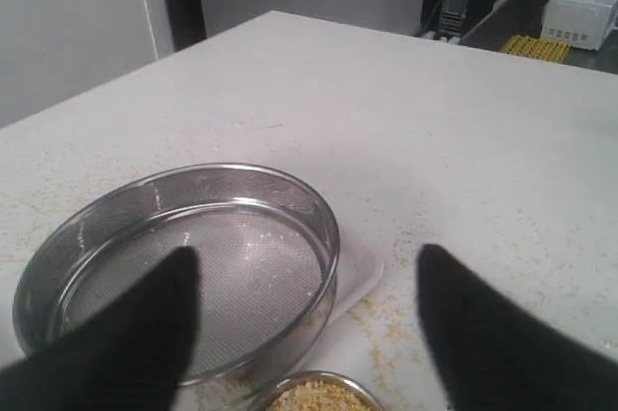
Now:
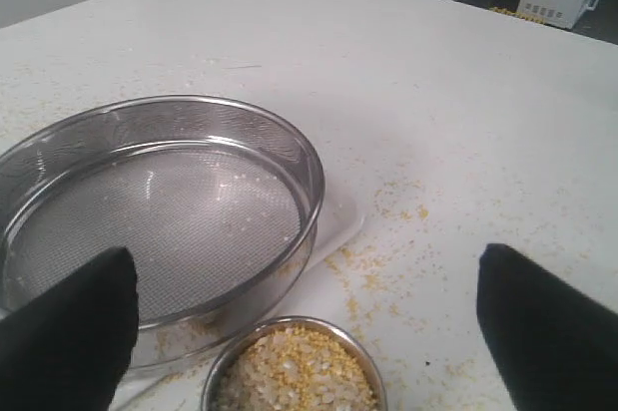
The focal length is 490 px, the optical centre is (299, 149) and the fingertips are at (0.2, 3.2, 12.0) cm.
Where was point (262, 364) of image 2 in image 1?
out of view
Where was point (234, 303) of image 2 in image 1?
[263, 358]
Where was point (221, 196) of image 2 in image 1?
[248, 254]
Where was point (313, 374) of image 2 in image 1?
out of view
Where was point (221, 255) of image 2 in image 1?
[250, 312]
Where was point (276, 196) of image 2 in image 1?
[298, 252]
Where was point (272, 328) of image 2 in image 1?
[294, 383]
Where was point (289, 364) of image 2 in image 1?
out of view
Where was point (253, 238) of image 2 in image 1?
[279, 295]
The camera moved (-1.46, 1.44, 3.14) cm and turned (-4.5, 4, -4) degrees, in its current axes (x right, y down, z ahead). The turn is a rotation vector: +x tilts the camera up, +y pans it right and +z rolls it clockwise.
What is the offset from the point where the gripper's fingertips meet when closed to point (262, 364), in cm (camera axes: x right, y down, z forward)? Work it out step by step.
Same point in image 1: out of view, so can't triangulate
Estimated depth: about 19.9 cm
Right of the camera = (x - centre x) * depth / focal length = (262 - 299) * 19.9 / 490 = -1.5 cm
Down from the camera = (y - centre y) * depth / focal length = (364 - 149) * 19.9 / 490 = 8.7 cm
From the fingertips = (right, down, depth) - fingertips = (-1.5, 8.7, 19.9) - (0.2, 3.2, 12.0) = (-1.7, 5.5, 7.9) cm
Would the fingertips close on that exact spot? no
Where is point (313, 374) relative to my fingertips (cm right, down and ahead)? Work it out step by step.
Same point in image 1: out of view, so can't triangulate
Estimated depth: about 19.5 cm
Right of the camera = (x - centre x) * depth / focal length = (313 - 299) * 19.5 / 490 = 0.6 cm
Down from the camera = (y - centre y) * depth / focal length = (374 - 149) * 19.5 / 490 = 9.0 cm
From the fingertips = (right, down, depth) - fingertips = (0.6, 9.0, 19.5) - (0.2, 3.2, 12.0) = (0.4, 5.8, 7.5) cm
Would the fingertips close on that exact spot? no
